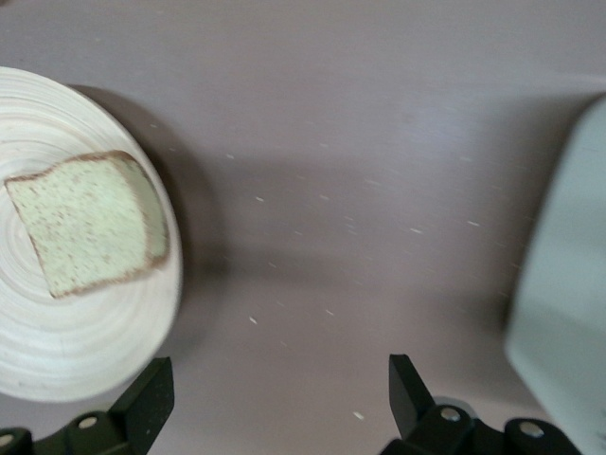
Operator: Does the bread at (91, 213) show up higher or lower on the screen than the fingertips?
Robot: higher
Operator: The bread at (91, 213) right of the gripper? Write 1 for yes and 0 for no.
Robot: 0
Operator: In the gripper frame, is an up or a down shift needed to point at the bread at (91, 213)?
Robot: up
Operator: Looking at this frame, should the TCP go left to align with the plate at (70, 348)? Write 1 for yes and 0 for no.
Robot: 1
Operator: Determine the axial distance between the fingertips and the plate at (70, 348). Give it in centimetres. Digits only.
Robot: 19.8
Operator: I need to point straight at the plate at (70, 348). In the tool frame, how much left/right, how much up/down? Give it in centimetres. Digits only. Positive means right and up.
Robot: [-22.5, -8.4]
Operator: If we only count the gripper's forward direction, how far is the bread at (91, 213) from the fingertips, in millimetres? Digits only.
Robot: 156
